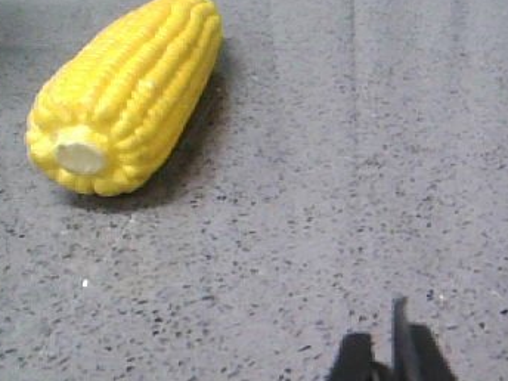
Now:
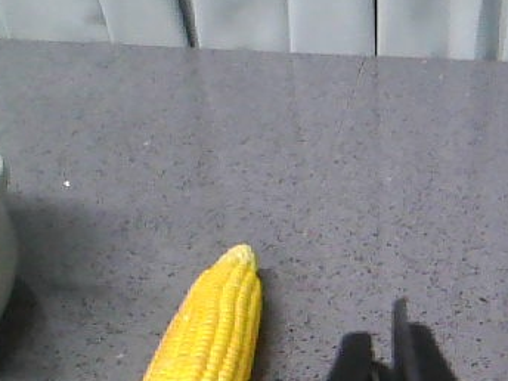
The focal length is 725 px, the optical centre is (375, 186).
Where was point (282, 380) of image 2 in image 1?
[244, 103]
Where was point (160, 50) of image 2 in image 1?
out of view
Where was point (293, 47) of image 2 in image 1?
out of view
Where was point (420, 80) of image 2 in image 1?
out of view
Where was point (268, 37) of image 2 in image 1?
out of view
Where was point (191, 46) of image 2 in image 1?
out of view
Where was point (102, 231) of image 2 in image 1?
[51, 15]
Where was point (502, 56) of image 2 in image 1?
out of view
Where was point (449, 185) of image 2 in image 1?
out of view
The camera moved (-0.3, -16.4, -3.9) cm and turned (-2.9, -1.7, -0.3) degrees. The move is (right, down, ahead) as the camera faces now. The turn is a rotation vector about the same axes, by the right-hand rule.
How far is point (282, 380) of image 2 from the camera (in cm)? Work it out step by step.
In image 1: (244, 103)
Lens distortion: small
Corrected for the turn = (244, 103) rotated by (2.9, 1.7, 0.3) degrees = (266, 65)
Shift in y = 65 − 380 = -315 px
Pixels from centre = 65 − 186 = -121 px
Depth = (focal length × move down − pixels from centre × move ahead) ÷ shift = (725 × (-16.4) − (-121) × (-3.9)) ÷ (-315) = (-11890 − 471.9) ÷ (-315) = -12361.9 ÷ (-315) = 39.2 cm
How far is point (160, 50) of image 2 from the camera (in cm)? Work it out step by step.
In image 1: out of view, so can't triangulate
Depth ≈ 76.1 cm
